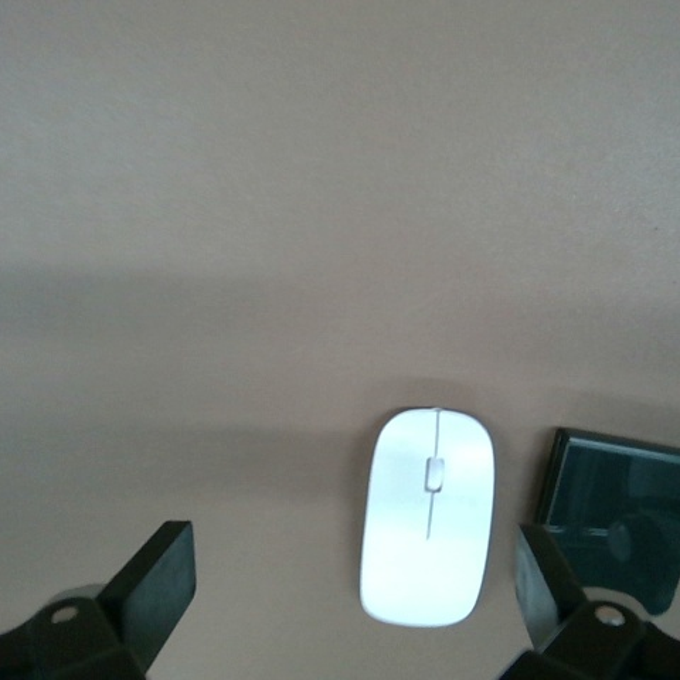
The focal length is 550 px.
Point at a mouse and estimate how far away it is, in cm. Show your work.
Position in the image: (428, 523)
Opposite edges: (365, 511), (491, 524)
Span in the image = √((491 − 365)² + (524 − 511)²) = 127 px
Actual span ≈ 5.8 cm
Depth = focal length × actual span / span in the image = 550 × 5.8 / 127 = 25.1 cm
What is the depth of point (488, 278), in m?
0.25
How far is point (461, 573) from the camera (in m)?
0.26
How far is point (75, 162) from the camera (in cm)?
24.2
